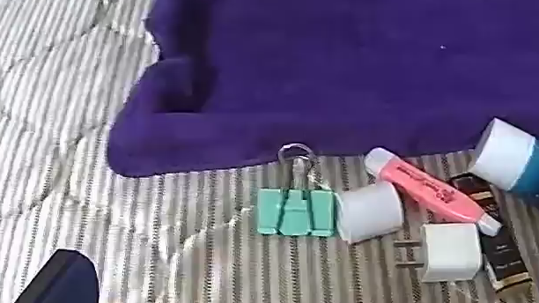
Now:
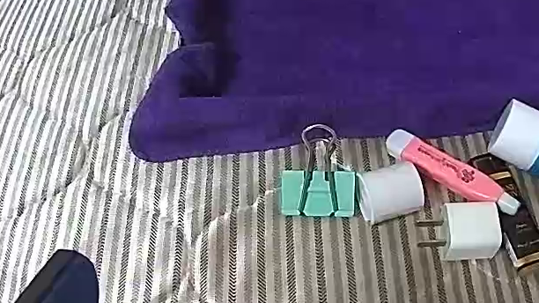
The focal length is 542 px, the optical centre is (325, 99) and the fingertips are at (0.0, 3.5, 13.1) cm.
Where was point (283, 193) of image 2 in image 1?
[260, 212]
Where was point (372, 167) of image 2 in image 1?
[350, 186]
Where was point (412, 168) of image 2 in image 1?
[391, 188]
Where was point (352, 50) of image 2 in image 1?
[332, 66]
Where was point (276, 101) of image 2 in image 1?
[254, 117]
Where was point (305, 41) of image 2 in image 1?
[285, 56]
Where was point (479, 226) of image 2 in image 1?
[458, 248]
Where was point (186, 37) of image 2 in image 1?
[165, 50]
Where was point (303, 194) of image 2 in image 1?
[280, 213]
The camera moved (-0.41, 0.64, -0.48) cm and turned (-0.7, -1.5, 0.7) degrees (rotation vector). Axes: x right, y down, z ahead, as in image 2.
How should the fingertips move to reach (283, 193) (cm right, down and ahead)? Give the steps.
In image 1: (260, 212)
Lens distortion: small
Without the rotation = (260, 212) rotated by (0.7, 1.5, -0.7) degrees = (276, 206)
Disparity in y = 206 - 193 = 13 px
Pixels from centre = 206 - 99 = 107 px
Depth = (focal length × move down - pixels from centre × move ahead) / disparity = (542 × 0.64 - 107 × (-0.48)) / 13 = (346.88 - (-51.36)) / 13 = 398.24 / 13 = 30.6 cm
Right of the camera = (x - centre x) × depth / focal length = (283 - 325) × 30.6 / 542 = -2.4 cm
Down from the camera = (y - centre y) × depth / focal length = (193 - 99) × 30.6 / 542 = 5.3 cm
Offset = (right, down, depth) - fingertips = (-2.4, 5.3, 30.6) - (0.0, 3.5, 13.1) = (-2.4, 1.8, 17.5) cm
Between the fingers? no
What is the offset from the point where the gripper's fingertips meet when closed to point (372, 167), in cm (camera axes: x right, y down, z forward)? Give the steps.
In image 1: (350, 186)
Lens distortion: small
Without the rotation = (350, 186) rotated by (0.7, 1.5, -0.7) degrees = (365, 179)
Disparity in y = 179 - 167 = 12 px
Pixels from centre = 179 - 99 = 80 px
Depth = (focal length × move down - pixels from centre × move ahead) / disparity = (542 × 0.64 - 80 × (-0.48)) / 12 = (346.88 - (-38.4)) / 12 = 385.28 / 12 = 32.1 cm
Right of the camera = (x - centre x) × depth / focal length = (372 - 325) × 32.1 / 542 = 2.8 cm
Down from the camera = (y - centre y) × depth / focal length = (167 - 99) × 32.1 / 542 = 4.0 cm
Offset = (right, down, depth) - fingertips = (2.8, 4.0, 32.1) - (0.0, 3.5, 13.1) = (2.8, 0.5, 19.0) cm
Between the fingers? no
